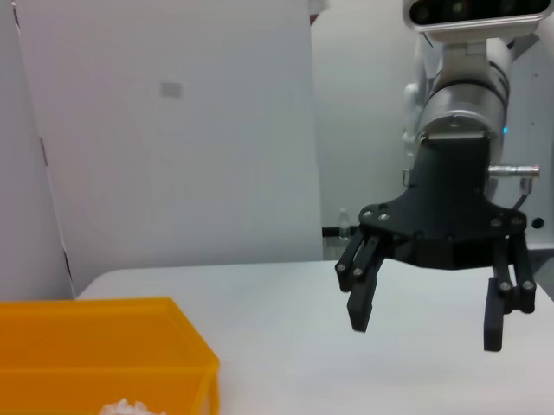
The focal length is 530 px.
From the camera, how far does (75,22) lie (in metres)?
0.708

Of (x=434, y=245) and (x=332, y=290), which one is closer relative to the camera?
(x=434, y=245)

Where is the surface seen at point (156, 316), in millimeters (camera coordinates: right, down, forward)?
(-90, 84, 415)

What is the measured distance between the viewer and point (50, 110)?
0.745 m

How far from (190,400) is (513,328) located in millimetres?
341

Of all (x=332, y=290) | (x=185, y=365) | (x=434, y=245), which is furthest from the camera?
(x=332, y=290)

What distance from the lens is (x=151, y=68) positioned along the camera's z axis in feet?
2.374

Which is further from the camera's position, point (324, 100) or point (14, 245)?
point (324, 100)

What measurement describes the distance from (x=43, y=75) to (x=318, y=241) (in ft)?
1.493

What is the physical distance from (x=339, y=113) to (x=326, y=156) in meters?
0.225

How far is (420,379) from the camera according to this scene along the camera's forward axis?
486mm

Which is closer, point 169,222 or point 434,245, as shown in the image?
point 434,245

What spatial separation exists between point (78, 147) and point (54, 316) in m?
0.393

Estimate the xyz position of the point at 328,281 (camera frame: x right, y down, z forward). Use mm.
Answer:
(75, 95, 692)

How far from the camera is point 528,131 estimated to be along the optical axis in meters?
1.809

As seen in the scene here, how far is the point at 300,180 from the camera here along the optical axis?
2.525ft

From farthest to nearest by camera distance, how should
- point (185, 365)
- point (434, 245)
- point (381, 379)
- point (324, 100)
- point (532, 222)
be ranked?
1. point (324, 100)
2. point (532, 222)
3. point (381, 379)
4. point (185, 365)
5. point (434, 245)

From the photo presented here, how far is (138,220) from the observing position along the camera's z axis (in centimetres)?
79.5

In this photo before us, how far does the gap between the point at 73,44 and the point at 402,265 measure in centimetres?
53.7

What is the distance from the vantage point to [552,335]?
533mm

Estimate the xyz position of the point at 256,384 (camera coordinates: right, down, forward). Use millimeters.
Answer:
(-14, 165, 500)

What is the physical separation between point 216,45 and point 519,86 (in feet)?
4.565

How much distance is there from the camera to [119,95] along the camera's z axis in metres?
0.736
